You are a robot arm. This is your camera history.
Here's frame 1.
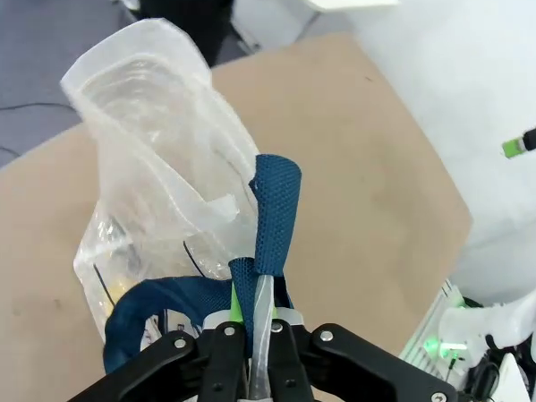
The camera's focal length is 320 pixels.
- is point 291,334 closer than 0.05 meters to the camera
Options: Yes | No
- No
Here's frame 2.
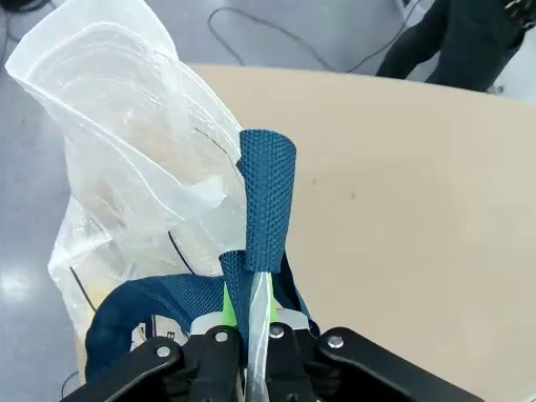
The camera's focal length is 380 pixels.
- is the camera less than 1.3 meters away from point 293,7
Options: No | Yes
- No
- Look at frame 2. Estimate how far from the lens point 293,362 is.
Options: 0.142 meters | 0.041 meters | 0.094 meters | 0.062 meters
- 0.094 meters
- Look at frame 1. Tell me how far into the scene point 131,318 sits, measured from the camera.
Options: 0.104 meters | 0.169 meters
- 0.169 meters
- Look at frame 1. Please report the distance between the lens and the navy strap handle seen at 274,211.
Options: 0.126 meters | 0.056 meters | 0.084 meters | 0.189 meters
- 0.126 meters
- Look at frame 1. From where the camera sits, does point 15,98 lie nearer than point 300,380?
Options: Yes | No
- No
